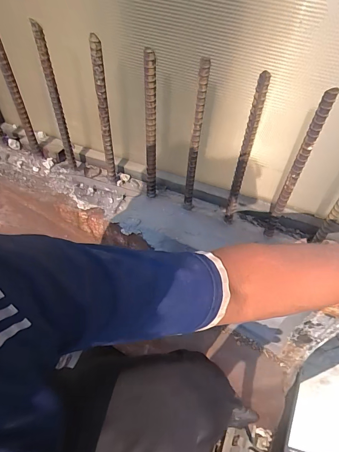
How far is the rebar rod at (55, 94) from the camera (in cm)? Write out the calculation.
Opposite edges: (35, 20), (74, 170)
Real size ≈ 33.6 cm
Apparent size = √((74 − 35)² + (170 − 20)²) = 155 px
Focal length ≈ 310 px
Depth = focal length × real size ÷ apparent size = 310 × 33.6 ÷ 155 = 67.2 cm
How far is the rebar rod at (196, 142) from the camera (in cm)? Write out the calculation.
Opposite edges: (206, 57), (187, 209)
Real size ≈ 30.7 cm
Apparent size = √((206 − 187)² + (209 − 57)²) = 153 px
Depth = focal length × real size ÷ apparent size = 310 × 30.7 ÷ 153 = 62.2 cm
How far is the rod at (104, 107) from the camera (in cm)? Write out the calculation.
Opposite edges: (94, 33), (112, 182)
Real size ≈ 31.5 cm
Apparent size = √((112 − 94)² + (182 − 33)²) = 150 px
Depth = focal length × real size ÷ apparent size = 310 × 31.5 ÷ 150 = 65.1 cm
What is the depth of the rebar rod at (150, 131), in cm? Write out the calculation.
Opposite edges: (150, 47), (149, 197)
Real size ≈ 30.7 cm
Apparent size = √((150 − 149)² + (197 − 47)²) = 150 px
Depth = focal length × real size ÷ apparent size = 310 × 30.7 ÷ 150 = 63.4 cm
